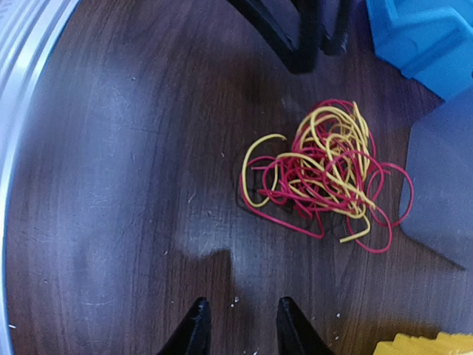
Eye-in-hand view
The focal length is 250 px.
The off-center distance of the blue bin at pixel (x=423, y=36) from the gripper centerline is 18.7 cm right.
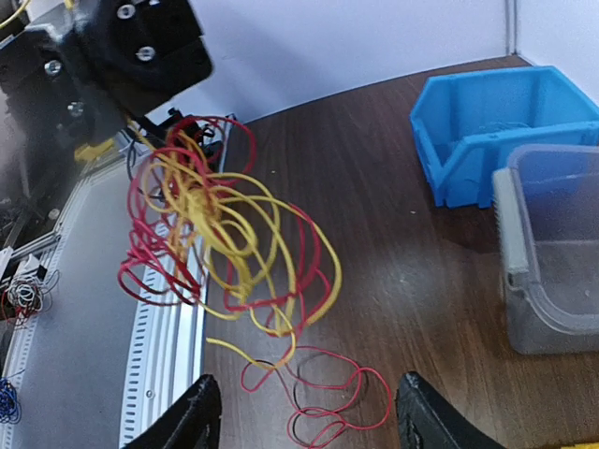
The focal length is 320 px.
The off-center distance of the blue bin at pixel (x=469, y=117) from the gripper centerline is 23.8 cm right.
